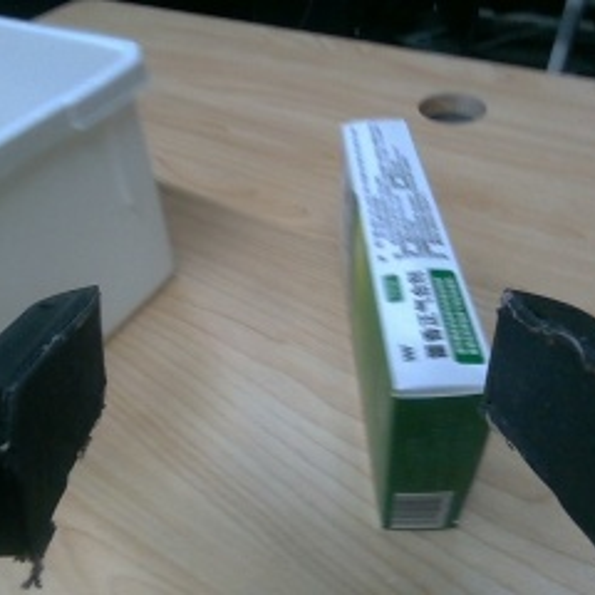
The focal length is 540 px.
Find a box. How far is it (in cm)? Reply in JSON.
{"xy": [420, 348], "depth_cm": 14.8}
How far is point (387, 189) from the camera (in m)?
0.20
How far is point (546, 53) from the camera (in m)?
1.55
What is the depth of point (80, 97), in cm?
20.9
